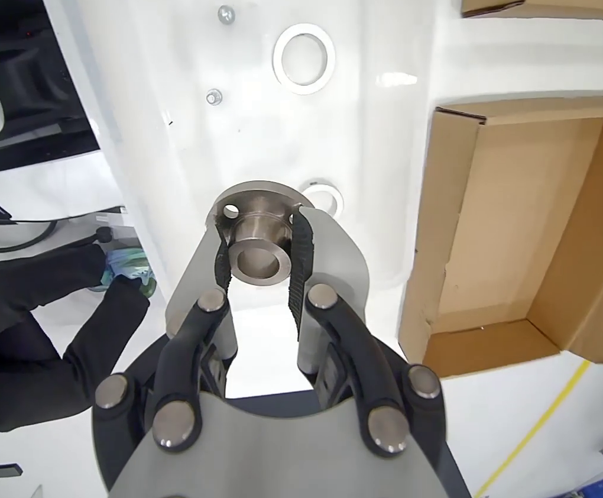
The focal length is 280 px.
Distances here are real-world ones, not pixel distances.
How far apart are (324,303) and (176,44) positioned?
0.24m

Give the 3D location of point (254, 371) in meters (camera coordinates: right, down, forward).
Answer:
(-0.077, 0.187, 0.435)

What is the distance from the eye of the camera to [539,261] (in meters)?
0.38

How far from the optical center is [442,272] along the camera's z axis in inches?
11.34

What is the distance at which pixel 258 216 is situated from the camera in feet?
0.41

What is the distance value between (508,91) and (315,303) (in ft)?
1.00

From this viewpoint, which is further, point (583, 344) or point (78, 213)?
point (78, 213)

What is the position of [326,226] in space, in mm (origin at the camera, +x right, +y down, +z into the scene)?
(8, -9, 115)

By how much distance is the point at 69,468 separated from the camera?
194.6cm

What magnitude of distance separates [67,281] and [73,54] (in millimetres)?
900

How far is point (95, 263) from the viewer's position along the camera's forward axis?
0.89m

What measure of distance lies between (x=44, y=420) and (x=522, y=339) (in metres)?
1.16

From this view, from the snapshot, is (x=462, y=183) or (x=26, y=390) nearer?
(x=462, y=183)

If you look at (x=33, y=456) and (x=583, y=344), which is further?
(x=33, y=456)

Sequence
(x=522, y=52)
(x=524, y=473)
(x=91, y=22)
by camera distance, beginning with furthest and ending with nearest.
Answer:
(x=524, y=473), (x=522, y=52), (x=91, y=22)

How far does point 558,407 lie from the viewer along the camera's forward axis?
2.29 m

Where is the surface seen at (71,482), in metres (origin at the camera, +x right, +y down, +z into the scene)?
(-1.803, 1.843, 2.064)

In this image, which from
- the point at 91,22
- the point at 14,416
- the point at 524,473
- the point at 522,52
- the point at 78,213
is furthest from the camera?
the point at 524,473

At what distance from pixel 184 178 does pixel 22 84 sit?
22.49 inches

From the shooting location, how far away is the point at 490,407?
217.3 cm

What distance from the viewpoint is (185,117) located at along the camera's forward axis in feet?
0.77

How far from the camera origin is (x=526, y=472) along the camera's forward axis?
3.02m

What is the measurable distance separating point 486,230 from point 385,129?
0.18m
